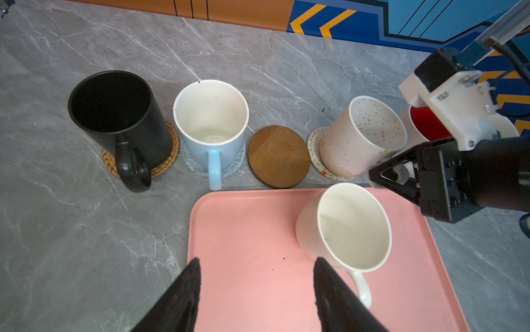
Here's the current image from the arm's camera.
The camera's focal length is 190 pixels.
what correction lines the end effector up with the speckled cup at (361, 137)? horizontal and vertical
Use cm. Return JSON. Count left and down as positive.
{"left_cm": -13.4, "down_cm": -0.8}
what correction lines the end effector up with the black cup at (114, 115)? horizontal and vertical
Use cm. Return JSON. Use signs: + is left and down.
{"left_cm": 19.0, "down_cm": -2.9}
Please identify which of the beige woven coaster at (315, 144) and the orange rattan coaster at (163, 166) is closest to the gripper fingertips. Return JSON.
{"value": "orange rattan coaster"}
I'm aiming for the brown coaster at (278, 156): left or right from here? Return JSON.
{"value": "right"}
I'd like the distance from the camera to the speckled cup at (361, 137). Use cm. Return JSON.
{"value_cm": 23.7}
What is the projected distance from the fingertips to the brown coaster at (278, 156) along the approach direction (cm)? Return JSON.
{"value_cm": 22.3}
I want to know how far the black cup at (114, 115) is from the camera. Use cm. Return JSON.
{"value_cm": 25.1}
